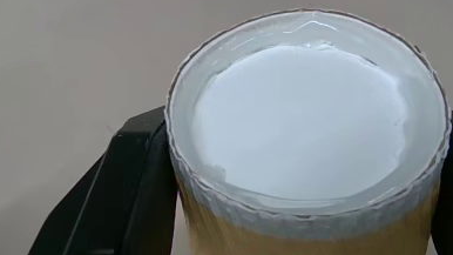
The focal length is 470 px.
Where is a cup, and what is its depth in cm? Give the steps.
Position in the image: (308, 118)
Opposite edges: (181, 190), (437, 186)
Size in pixels = √((437 - 181)² + (190 - 186)²) = 256 px
Real size ≈ 4.3 cm
Depth = focal length · real size / size in pixels = 470 · 4.3 / 256 = 7.9 cm
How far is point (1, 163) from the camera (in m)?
0.18
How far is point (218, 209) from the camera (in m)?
0.07
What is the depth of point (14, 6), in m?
0.26
